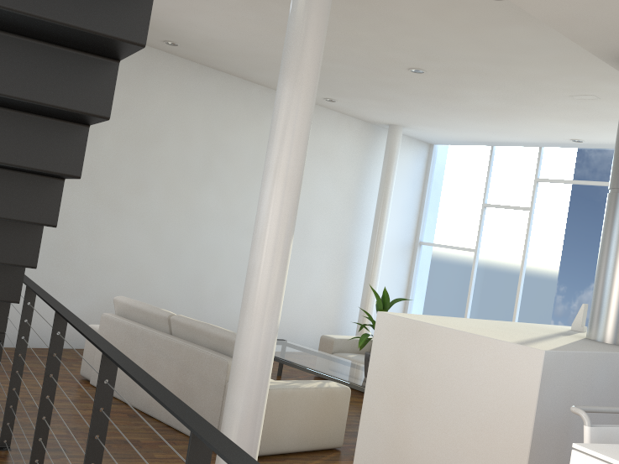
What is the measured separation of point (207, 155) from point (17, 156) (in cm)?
417

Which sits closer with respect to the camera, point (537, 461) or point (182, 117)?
point (537, 461)

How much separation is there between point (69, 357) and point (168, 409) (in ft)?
13.3

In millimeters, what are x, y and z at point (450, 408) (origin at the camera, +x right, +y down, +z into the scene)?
(532, 666, 2850)

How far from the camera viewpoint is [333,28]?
4.56 m

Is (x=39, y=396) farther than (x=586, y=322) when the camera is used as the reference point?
No

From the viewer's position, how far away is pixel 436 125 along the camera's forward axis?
7258 mm

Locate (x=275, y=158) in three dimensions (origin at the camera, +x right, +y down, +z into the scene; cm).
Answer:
(-12, -26, 265)

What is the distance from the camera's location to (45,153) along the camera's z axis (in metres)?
2.19

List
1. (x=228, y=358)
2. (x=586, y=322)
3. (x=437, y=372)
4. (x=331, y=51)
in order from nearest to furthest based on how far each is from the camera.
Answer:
(x=437, y=372)
(x=228, y=358)
(x=331, y=51)
(x=586, y=322)

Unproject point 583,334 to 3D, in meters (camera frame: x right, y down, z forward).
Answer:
(1.40, 0.52, 3.88)

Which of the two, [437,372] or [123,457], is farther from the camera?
[123,457]

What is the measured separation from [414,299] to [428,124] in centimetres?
214

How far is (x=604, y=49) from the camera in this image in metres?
3.54

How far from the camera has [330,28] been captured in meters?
4.56

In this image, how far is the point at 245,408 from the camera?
2627mm

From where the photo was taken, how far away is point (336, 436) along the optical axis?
402 cm

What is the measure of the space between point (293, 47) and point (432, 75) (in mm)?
2899

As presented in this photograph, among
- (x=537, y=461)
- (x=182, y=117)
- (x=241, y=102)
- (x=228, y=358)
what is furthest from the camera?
(x=241, y=102)

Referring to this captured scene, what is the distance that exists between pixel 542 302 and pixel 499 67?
3.24 m

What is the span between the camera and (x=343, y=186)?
754cm

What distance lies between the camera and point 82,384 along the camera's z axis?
4520 mm

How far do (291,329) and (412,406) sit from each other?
4299 mm
